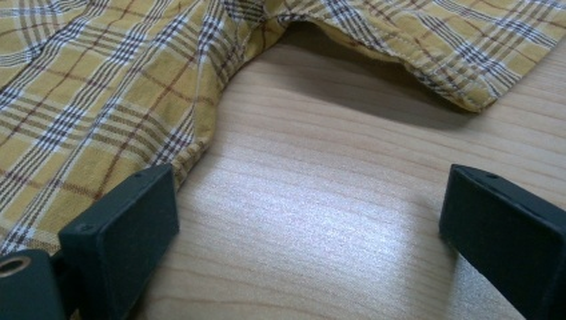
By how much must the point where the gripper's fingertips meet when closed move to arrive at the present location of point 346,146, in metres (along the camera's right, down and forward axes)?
(0.016, -0.012, 0.001)

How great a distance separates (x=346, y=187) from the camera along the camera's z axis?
10.6cm

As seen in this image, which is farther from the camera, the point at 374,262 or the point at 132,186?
the point at 374,262

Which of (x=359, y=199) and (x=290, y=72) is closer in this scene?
(x=359, y=199)

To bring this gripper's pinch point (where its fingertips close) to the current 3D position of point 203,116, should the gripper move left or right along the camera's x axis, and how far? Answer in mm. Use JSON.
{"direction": "left", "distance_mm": 39}

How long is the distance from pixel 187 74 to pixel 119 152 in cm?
4.0

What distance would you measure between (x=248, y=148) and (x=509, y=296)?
0.289 ft

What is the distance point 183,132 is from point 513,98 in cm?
13.9

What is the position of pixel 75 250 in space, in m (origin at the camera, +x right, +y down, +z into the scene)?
(-0.039, 0.017, 0.055)

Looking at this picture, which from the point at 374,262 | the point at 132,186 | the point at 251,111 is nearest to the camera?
the point at 132,186

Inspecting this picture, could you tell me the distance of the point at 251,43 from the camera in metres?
0.129

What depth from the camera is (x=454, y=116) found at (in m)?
0.120

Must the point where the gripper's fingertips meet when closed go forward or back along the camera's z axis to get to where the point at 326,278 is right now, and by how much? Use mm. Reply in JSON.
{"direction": "back", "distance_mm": 20}

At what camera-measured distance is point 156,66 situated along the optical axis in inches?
4.45

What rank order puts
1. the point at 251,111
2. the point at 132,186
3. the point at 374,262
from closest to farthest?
1. the point at 132,186
2. the point at 374,262
3. the point at 251,111

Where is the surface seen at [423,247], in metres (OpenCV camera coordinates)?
(0.047, 0.029, 0.096)

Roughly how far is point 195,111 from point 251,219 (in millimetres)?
46

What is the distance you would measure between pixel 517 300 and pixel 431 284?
0.093ft

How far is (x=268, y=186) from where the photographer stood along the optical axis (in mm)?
106

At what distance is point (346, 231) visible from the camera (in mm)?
99

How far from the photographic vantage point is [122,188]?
0.070m

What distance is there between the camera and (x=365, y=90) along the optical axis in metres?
0.126

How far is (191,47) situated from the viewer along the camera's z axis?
11.8 cm

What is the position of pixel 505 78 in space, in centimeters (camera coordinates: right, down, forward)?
(9.6, -3.5, 12.4)

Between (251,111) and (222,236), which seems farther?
(251,111)

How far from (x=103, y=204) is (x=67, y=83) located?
90 millimetres

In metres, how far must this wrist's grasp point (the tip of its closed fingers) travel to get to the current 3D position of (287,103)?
0.033
